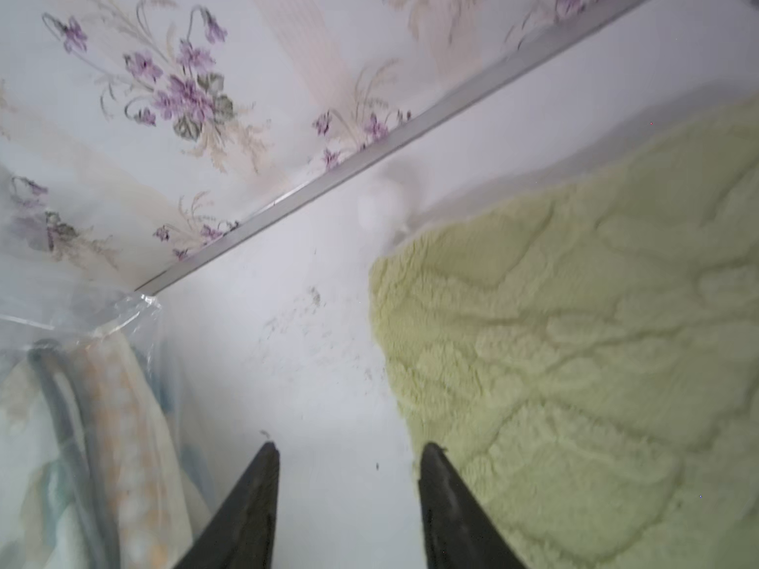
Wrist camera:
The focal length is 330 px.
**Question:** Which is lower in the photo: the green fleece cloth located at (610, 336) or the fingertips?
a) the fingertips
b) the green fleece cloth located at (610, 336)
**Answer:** a) the fingertips

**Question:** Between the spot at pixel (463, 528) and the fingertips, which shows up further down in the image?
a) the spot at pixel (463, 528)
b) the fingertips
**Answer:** a) the spot at pixel (463, 528)

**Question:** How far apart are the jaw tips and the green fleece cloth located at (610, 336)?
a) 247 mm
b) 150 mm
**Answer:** b) 150 mm

